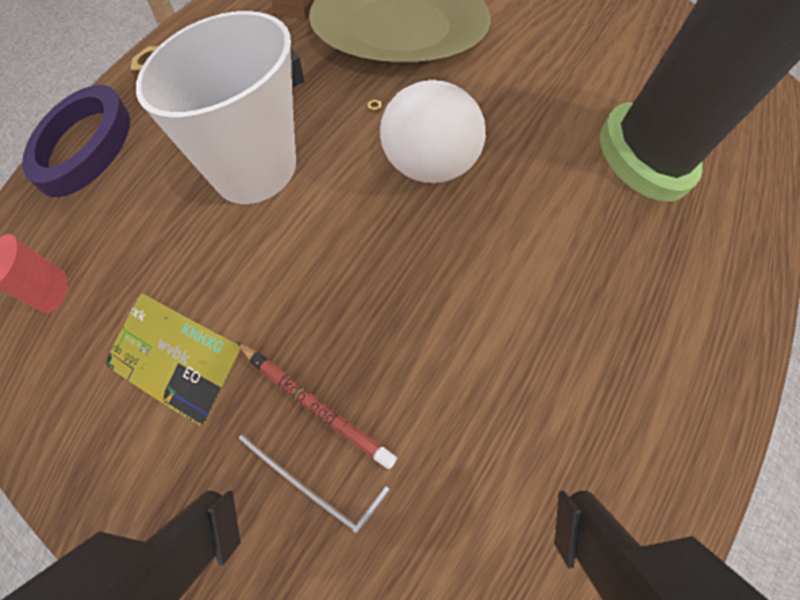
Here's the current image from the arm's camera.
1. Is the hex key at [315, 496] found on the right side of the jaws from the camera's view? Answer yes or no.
no
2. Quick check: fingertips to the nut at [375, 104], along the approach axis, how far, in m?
The forward offset of the nut at [375, 104] from the gripper's fingertips along the gripper's pointing direction is 0.180 metres.
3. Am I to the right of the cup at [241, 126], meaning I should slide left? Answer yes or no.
yes
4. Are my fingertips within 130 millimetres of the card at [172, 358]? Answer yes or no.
no
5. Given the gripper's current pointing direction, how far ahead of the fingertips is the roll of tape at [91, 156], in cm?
The approach depth from the fingertips to the roll of tape at [91, 156] is about 13.1 centimetres.
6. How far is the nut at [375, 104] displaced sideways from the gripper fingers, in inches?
The off-center distance of the nut at [375, 104] from the gripper centerline is 1.0 inches to the left.
